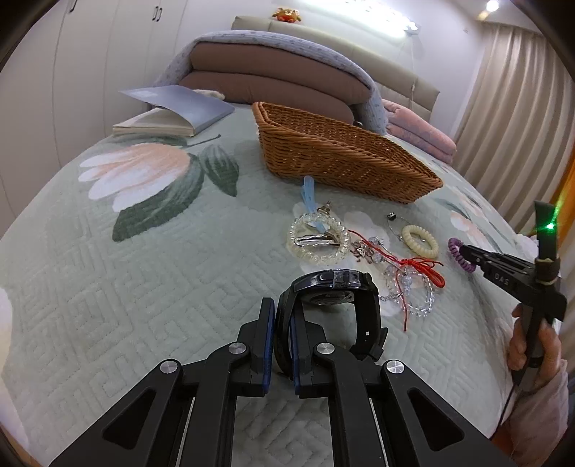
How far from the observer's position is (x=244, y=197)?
0.700 feet

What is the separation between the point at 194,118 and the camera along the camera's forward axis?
32.0cm

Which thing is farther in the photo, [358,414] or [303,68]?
[303,68]

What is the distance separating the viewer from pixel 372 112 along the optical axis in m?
0.73

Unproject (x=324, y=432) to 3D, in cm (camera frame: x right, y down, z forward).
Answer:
(2.1, 10.5, 8.2)

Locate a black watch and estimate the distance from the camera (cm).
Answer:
(335, 288), 10.6 cm

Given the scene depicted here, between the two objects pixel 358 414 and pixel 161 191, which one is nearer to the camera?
pixel 358 414

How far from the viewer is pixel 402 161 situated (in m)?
0.36

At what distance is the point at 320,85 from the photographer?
2.066 feet

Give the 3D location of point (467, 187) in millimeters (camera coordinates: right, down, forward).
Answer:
(929, -253, 864)

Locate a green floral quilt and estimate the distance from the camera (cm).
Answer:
[144,252], 13.4 cm

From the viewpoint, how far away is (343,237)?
202 mm

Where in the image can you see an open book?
(173, 111)

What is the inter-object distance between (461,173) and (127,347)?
2497 mm

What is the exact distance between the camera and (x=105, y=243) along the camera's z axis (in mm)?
128

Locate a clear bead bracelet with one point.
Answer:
(319, 239)

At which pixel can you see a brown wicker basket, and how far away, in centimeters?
(346, 151), 21.5 centimeters

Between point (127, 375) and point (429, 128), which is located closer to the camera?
point (127, 375)

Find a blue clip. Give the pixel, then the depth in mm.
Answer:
(308, 194), 227 mm

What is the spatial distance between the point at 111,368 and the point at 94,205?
0.507 ft

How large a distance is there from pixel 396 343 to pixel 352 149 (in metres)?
0.19

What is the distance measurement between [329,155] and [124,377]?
253 millimetres

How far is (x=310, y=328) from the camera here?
0.09 meters
